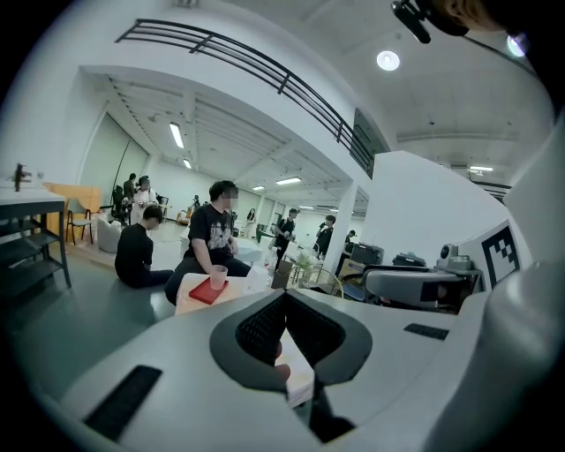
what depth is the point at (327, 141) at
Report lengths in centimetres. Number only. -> 209.0
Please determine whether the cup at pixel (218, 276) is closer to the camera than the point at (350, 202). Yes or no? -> Yes.
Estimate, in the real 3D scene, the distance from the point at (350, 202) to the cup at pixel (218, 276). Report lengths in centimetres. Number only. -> 288.6
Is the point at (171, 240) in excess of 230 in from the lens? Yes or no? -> No.
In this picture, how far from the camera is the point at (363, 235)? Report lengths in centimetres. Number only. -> 305.9
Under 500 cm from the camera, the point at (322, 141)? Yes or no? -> Yes.
